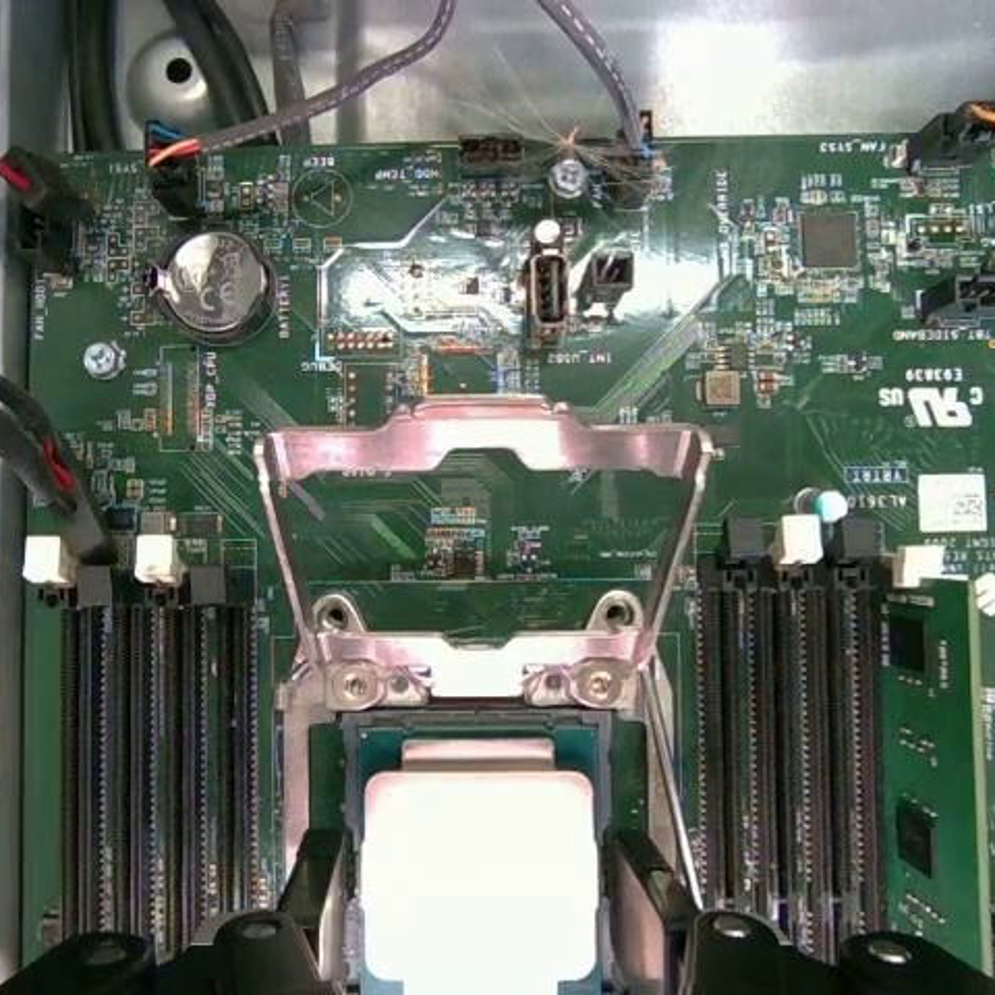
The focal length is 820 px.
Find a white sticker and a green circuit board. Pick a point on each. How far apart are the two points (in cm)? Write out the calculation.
White sticker: pixel (948, 502), depth ≈ 16.0 cm
Green circuit board: pixel (815, 415), depth ≈ 16.2 cm
Offset across the image ≈ 3.1 cm
Depth offset = 16.2 - 16.0 = 0.2 cm
Total distance = √(offset across the image² + depth offset²) = √(3.1² + 0.2²) = 3.1 cm
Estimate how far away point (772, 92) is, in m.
0.179
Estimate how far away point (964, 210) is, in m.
0.163
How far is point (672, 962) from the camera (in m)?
0.104
